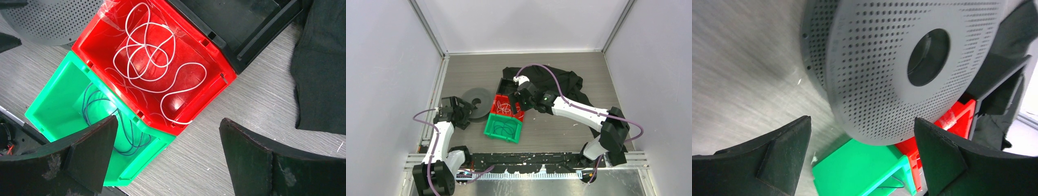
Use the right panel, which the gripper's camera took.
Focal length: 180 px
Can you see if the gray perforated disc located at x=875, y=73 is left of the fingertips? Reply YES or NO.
NO.
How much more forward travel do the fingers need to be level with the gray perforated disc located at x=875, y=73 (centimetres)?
1.6 centimetres.
